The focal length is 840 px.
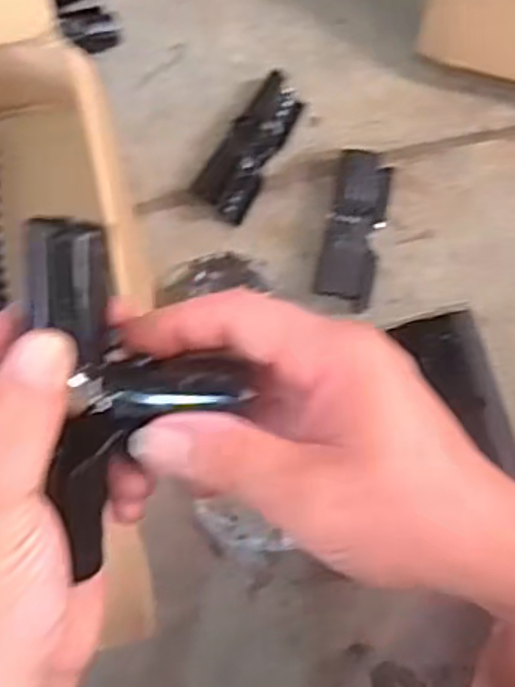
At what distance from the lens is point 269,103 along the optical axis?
2.462 ft

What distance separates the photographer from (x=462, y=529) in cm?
27.8

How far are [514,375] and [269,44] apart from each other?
0.380 m

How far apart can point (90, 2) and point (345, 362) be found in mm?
595

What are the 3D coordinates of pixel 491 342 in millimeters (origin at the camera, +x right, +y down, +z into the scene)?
(215, -1, 755)

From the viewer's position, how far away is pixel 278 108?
0.754 metres

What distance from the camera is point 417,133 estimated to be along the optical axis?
0.778 m

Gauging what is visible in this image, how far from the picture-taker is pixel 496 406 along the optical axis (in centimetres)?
67.2

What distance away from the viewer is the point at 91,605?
0.329 meters

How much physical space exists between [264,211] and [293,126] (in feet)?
0.270

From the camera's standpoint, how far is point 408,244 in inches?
29.75

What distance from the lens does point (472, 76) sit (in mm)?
761

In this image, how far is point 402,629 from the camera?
0.740 m

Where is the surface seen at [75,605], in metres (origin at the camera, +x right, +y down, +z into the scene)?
(-0.067, 0.097, 0.319)

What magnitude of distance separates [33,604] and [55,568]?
15 millimetres

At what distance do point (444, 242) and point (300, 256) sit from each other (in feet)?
0.428

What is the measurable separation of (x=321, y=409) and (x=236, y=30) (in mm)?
585

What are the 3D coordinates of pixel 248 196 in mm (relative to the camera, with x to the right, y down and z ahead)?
(-6, -132, 756)
